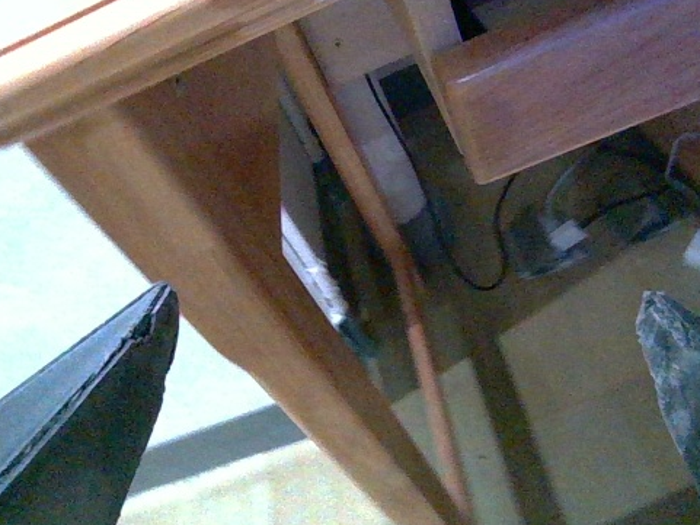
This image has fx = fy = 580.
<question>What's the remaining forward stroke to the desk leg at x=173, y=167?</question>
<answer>~9.7 centimeters</answer>
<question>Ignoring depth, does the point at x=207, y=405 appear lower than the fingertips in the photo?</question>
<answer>yes</answer>
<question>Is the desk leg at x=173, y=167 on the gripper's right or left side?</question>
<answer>left</answer>
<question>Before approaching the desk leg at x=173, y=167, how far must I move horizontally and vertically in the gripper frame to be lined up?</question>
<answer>left 7.1 centimeters and down 2.4 centimeters</answer>
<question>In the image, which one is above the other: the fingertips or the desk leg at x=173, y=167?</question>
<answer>the desk leg at x=173, y=167</answer>
